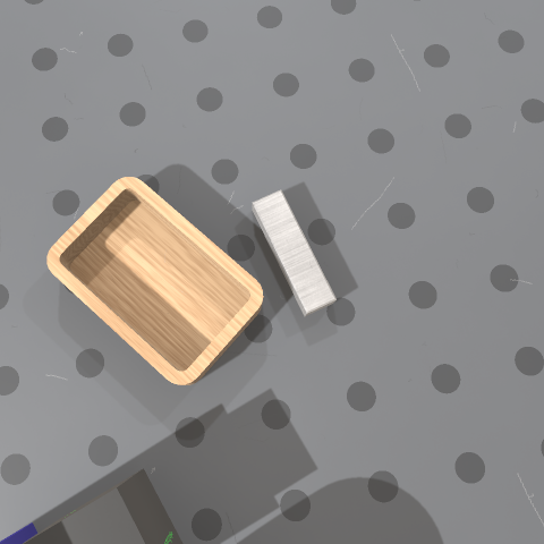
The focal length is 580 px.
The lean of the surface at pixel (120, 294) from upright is 90°.
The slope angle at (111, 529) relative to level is 0°.
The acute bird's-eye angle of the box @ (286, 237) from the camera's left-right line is 64°.
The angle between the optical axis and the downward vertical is 12°.
